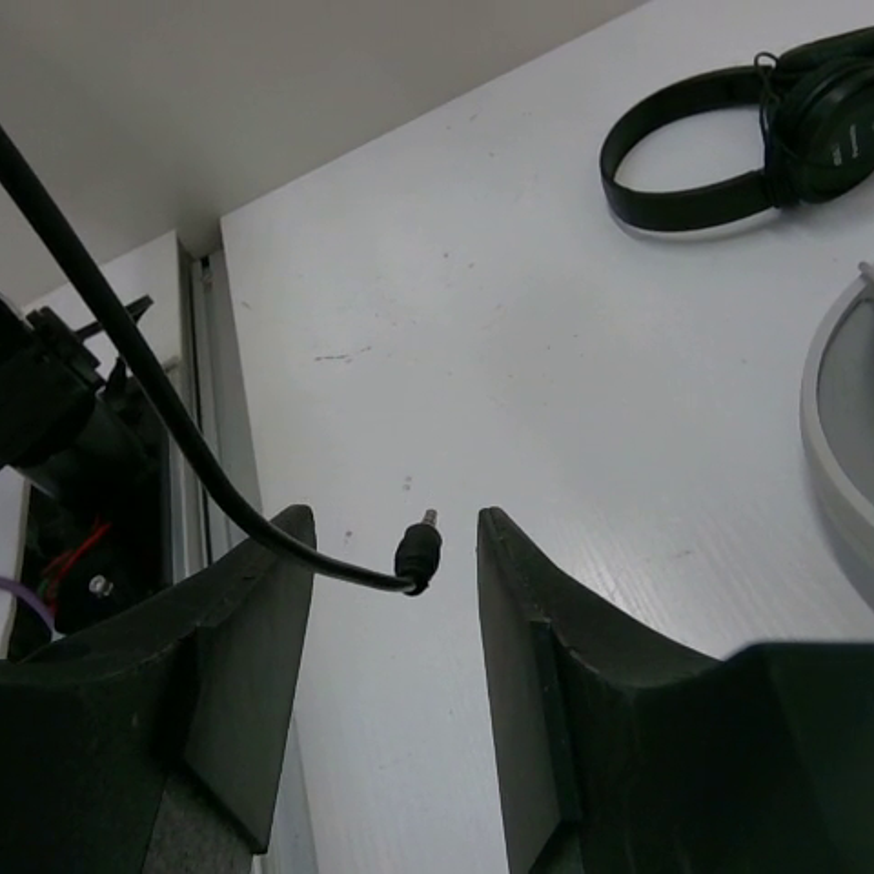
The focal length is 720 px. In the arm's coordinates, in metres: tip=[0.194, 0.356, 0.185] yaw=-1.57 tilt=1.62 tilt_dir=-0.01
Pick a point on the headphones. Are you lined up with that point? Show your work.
Headphones: pixel (831, 99)
Where the gripper would land if lowered straight down: (559, 772)
Gap right in the picture ≈ 0.189 m
Gap up in the picture ≈ 0.278 m
Picture right, in the arm's axes = (cos(yaw), sin(yaw)) = (cos(-1.57), sin(-1.57)) = (0.001, -1.000)
Picture up, in the arm's axes = (-sin(yaw), cos(yaw)) = (1.000, 0.001)
Move = gap right × picture right + gap up × picture up = 0.189 × (0.001, -1.000) + 0.278 × (1.000, 0.001) = (0.278, -0.189) m
Target = tip + move = (0.194, 0.356) + (0.278, -0.189) = (0.472, 0.167) m
Length of the move = √(0.278² + (-0.189)²) = 0.336 m
Lined up (within 0.02 m)? 0.336 ≥ 0.02, so no
